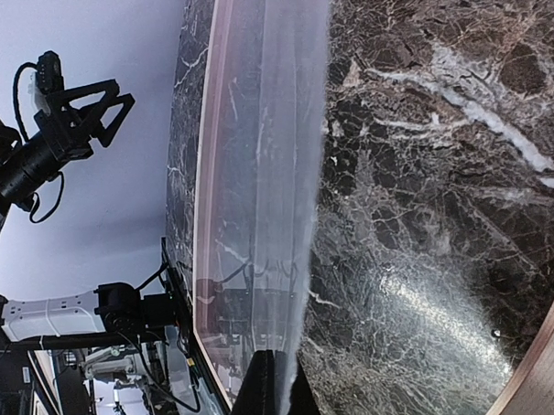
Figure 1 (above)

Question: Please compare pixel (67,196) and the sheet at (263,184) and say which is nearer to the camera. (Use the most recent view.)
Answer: sheet at (263,184)

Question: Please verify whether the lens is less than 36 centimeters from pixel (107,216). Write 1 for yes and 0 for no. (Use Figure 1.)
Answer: 0

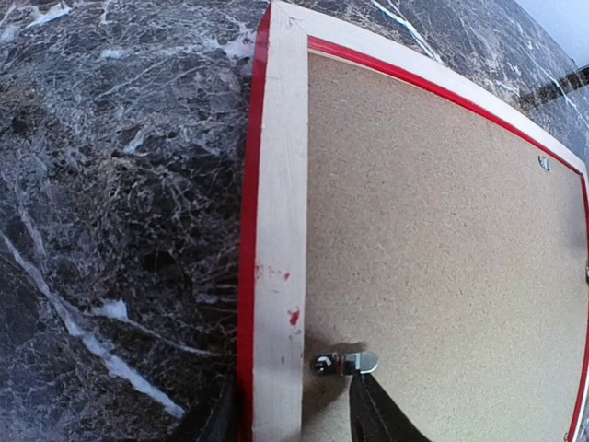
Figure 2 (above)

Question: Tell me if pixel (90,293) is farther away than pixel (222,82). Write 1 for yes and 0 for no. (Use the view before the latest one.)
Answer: 1

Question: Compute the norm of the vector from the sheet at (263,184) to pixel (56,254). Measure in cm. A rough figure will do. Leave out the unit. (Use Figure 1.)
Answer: 62

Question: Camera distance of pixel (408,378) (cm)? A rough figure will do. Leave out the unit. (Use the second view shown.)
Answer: 11

